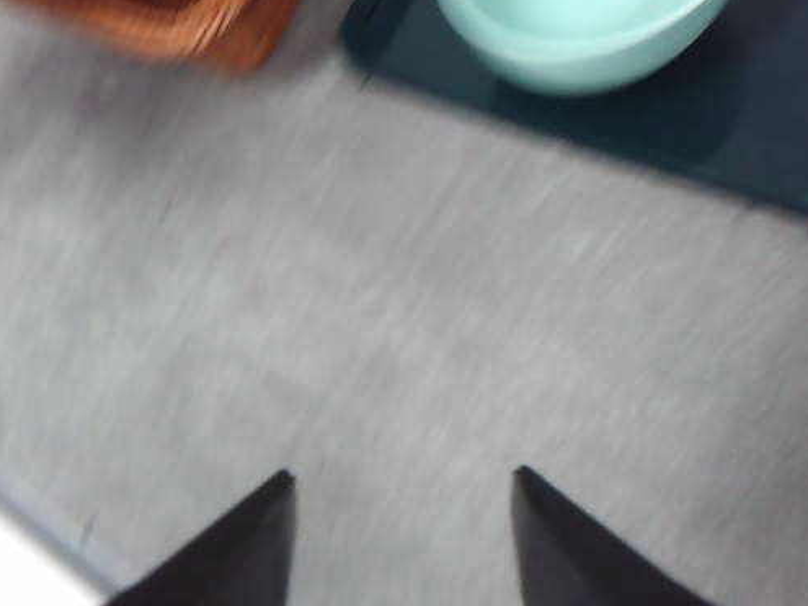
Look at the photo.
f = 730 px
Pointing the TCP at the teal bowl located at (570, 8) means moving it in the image up.
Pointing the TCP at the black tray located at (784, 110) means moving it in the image up.
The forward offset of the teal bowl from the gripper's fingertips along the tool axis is 0.259 m.
